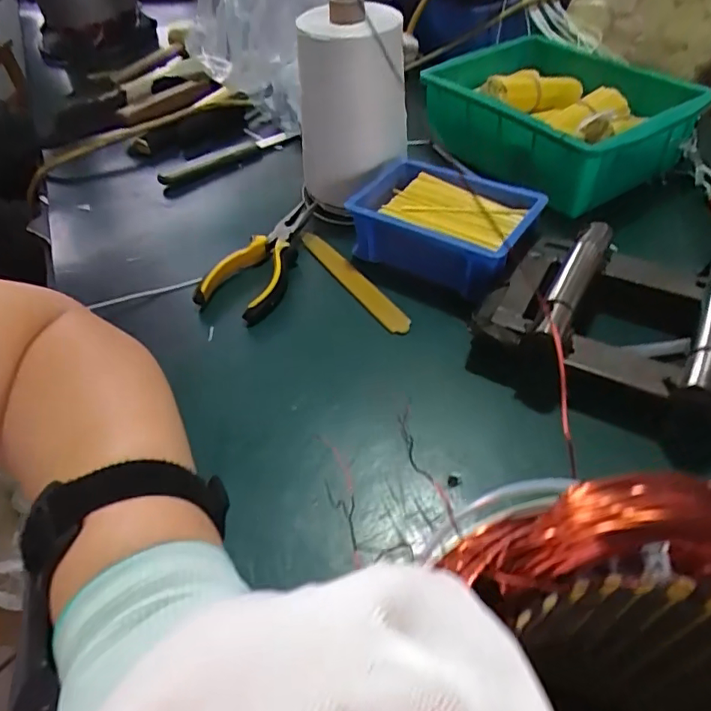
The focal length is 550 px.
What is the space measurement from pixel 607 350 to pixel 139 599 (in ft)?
1.055

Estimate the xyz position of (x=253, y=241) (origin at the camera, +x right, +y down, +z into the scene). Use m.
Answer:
(-0.090, -0.100, 0.481)

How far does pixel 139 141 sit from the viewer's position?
2.118 feet

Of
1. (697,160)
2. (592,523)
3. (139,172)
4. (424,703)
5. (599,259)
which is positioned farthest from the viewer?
(139,172)

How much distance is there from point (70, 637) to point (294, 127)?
0.588 metres

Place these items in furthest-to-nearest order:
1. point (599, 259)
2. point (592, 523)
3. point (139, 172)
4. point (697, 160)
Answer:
point (139, 172)
point (697, 160)
point (599, 259)
point (592, 523)

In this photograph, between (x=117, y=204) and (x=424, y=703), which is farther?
(x=117, y=204)

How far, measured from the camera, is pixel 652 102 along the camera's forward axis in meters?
0.538

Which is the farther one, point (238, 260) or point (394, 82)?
point (394, 82)

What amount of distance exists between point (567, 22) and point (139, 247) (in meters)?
0.599

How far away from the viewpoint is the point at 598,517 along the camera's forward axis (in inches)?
5.10

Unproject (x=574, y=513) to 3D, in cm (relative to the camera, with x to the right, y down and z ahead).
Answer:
(5.2, 3.8, 13.1)

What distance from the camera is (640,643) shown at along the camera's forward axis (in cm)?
21.4

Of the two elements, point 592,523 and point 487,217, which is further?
point 487,217

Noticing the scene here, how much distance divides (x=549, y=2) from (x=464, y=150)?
0.267m

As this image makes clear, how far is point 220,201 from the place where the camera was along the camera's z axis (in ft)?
1.906

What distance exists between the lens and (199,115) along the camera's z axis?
2.149 feet

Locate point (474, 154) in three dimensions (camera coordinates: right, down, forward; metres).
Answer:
(0.131, -0.221, 0.601)

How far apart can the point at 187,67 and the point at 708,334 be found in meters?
0.658

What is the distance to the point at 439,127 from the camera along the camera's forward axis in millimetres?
624

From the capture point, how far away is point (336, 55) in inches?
18.78

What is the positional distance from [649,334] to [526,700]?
0.357 metres

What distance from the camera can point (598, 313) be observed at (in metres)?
0.427
